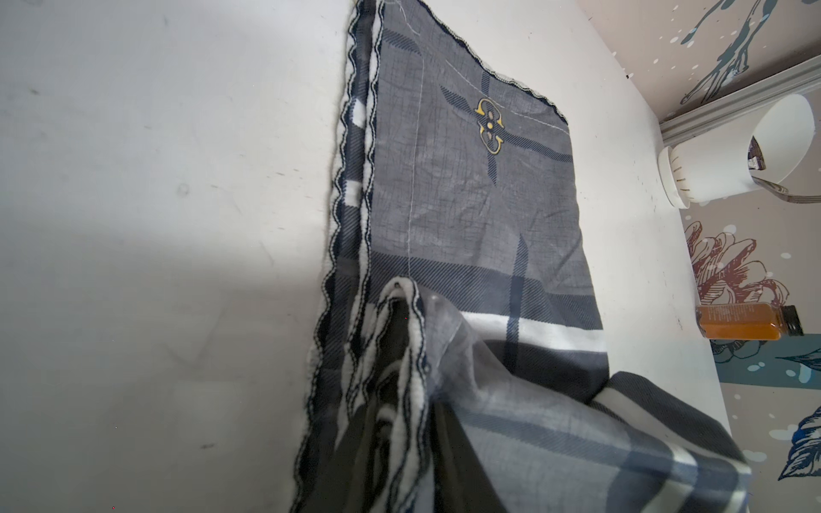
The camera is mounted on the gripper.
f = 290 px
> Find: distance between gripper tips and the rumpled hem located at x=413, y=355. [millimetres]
My estimate: 29 millimetres.
